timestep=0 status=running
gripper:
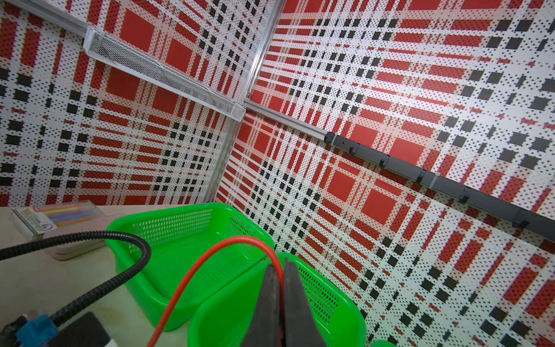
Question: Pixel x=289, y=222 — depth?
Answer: 697 millimeters.

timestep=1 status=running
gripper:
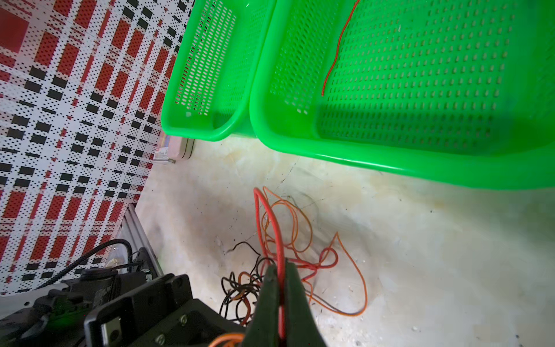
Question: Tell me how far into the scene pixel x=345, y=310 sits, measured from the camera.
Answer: 211 millimeters.

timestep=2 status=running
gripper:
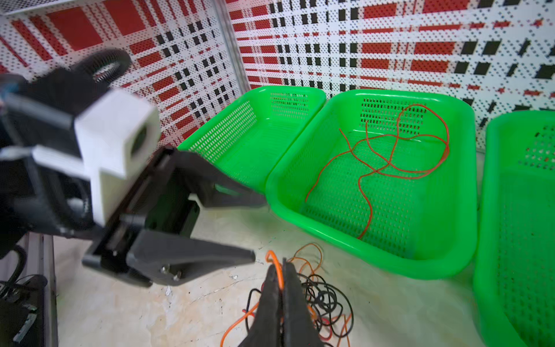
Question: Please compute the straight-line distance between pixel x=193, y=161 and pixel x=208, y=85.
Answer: 677 millimeters.

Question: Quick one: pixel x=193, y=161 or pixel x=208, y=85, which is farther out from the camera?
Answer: Pixel x=208, y=85.

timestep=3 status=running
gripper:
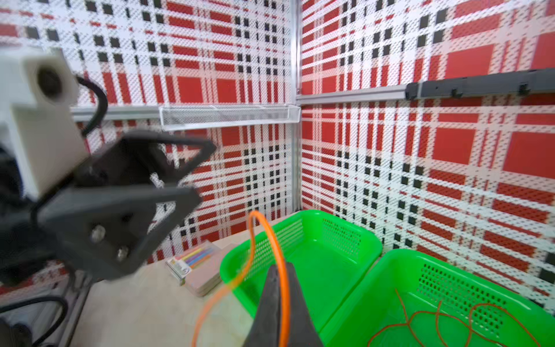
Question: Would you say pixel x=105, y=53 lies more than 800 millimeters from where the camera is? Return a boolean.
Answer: False

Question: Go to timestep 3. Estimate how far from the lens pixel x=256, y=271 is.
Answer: 530 millimeters.

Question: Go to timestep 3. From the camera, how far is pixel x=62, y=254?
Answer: 130 millimeters.

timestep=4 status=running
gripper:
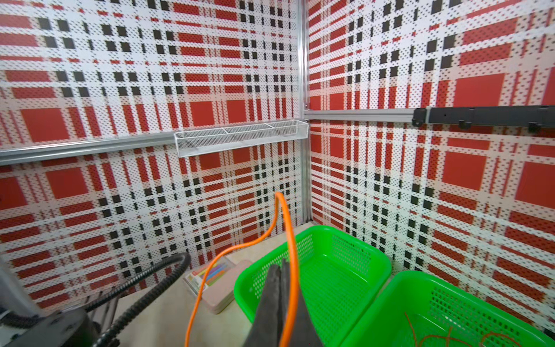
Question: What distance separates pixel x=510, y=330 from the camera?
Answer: 364 millimeters.

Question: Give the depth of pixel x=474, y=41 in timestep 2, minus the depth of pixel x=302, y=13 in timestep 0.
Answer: -382 millimeters.

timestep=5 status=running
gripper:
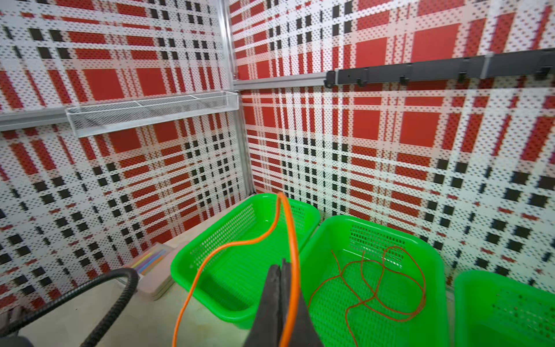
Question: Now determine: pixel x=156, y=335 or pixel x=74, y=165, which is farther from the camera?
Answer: Pixel x=74, y=165.

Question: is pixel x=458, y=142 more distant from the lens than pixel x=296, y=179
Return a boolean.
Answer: False

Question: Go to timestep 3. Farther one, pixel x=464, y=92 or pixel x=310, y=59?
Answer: Pixel x=310, y=59.

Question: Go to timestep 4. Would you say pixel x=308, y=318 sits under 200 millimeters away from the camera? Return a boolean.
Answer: True

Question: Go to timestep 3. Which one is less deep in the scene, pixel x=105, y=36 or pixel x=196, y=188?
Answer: Pixel x=196, y=188.

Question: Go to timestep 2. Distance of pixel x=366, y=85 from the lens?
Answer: 531 millimeters.

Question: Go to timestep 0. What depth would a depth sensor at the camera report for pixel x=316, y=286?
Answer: 546 millimeters.

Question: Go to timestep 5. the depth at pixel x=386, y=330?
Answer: 386 millimeters.

